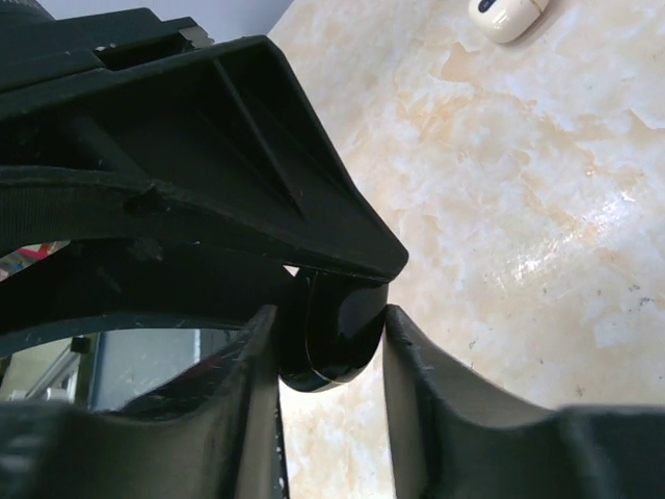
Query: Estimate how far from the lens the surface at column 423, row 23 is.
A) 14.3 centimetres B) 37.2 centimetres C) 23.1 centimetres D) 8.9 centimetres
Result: B)
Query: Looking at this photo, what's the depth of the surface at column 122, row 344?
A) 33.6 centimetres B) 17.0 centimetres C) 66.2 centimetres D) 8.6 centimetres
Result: C)
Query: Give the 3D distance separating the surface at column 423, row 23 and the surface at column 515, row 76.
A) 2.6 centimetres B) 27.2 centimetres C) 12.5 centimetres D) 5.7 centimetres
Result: C)
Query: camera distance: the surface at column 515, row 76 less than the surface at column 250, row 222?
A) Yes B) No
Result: B)
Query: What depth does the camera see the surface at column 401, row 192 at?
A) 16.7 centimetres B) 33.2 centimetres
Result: B)
